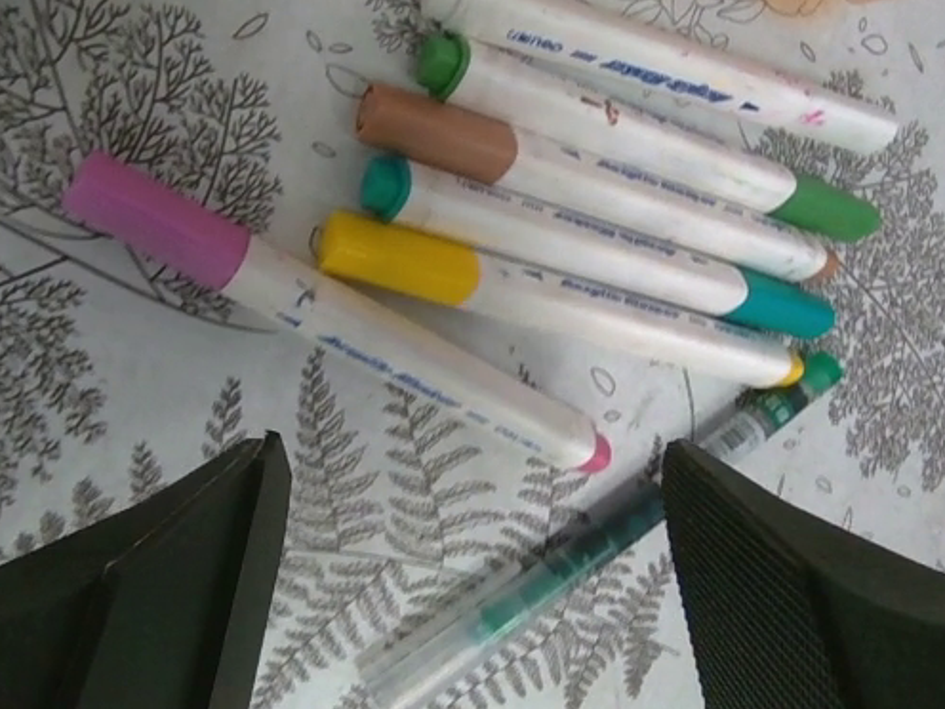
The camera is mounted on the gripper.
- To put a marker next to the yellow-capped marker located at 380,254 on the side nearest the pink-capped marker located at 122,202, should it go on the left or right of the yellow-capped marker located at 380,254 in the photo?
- Left
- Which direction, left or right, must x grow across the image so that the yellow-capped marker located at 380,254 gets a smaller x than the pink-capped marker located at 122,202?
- Left
